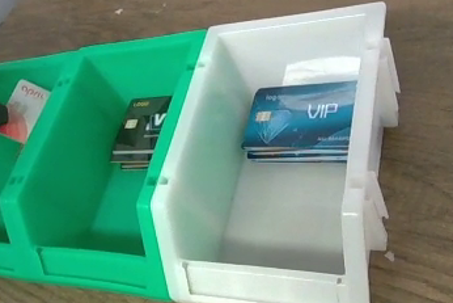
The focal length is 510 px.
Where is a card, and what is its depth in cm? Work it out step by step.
Pixel: (28, 99)
Endpoints: (9, 136), (35, 85)
Size in the image = √((35 − 9)² + (136 − 85)²) = 57 px
Real size ≈ 5.1 cm
Distance = focal length × real size ÷ size in the image = 510 × 5.1 ÷ 57 = 45.6 cm
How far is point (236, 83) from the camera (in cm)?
37.2
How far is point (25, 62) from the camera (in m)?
0.45
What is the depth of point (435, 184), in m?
0.31
